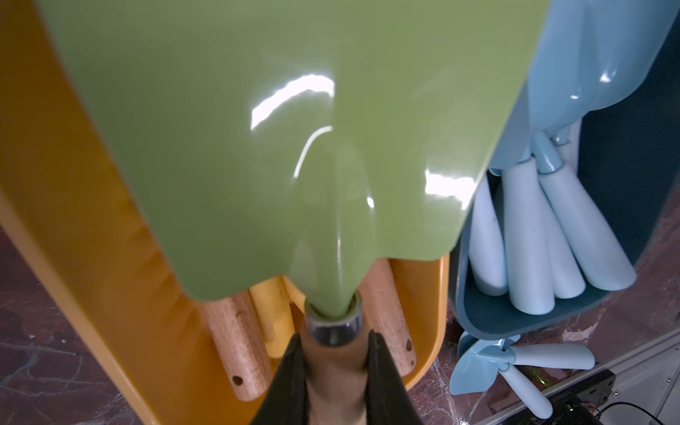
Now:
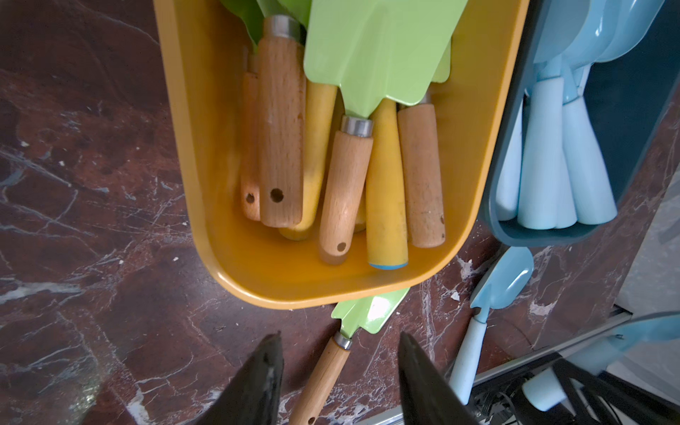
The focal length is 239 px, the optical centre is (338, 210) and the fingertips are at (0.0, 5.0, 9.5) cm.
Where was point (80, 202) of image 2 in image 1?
[86, 363]
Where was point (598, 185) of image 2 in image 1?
[605, 251]
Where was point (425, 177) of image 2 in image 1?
[381, 315]
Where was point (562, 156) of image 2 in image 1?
[548, 233]
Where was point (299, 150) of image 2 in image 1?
[246, 339]
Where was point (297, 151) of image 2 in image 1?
[244, 341]
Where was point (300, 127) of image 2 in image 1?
[242, 321]
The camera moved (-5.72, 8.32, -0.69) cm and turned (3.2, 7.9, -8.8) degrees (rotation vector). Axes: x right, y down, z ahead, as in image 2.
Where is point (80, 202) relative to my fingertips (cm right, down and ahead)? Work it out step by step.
In image 1: (86, 363)
Lens distortion: small
Without the rotation = (86, 363) rotated by (-3.2, -7.9, 8.8) degrees = (-38, 362)
Disparity in y = 362 - 202 = 160 px
Pixels from centre = 362 - 210 = 152 px
Depth = (focal length · move down - pixels from centre · move ahead) / disparity = (239 · 8.32 - 152 · (-0.69)) / 160 = (1988.48 - (-104.88)) / 160 = 2093.36 / 160 = 13.1 cm
Right of the camera = (x - centre x) · depth / focal length = (80 - 338) · 13.1 / 239 = -14.1 cm
Down from the camera = (y - centre y) · depth / focal length = (202 - 210) · 13.1 / 239 = -0.4 cm
Offset = (right, down, depth) - fingertips = (-14.1, -0.4, 13.1) - (0.0, 5.0, 9.5) = (-14.1, -5.4, 3.6) cm
Between the fingers? no
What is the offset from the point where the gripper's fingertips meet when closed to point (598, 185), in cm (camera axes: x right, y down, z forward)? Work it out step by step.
In image 1: (605, 251)
Lens distortion: small
Without the rotation = (605, 251) rotated by (-3.2, -7.9, 8.8) degrees = (535, 293)
Disparity in y = 293 - 185 = 108 px
Pixels from centre = 293 - 210 = 83 px
Depth = (focal length · move down - pixels from centre · move ahead) / disparity = (239 · 8.32 - 83 · (-0.69)) / 108 = (1988.48 - (-57.27)) / 108 = 2045.75 / 108 = 18.9 cm
Right of the camera ≈ 20.7 cm
Down from the camera ≈ -1.9 cm
Offset = (right, down, depth) - fingertips = (20.7, -1.9, 18.9) - (0.0, 5.0, 9.5) = (20.7, -6.9, 9.4) cm
Between the fingers? no
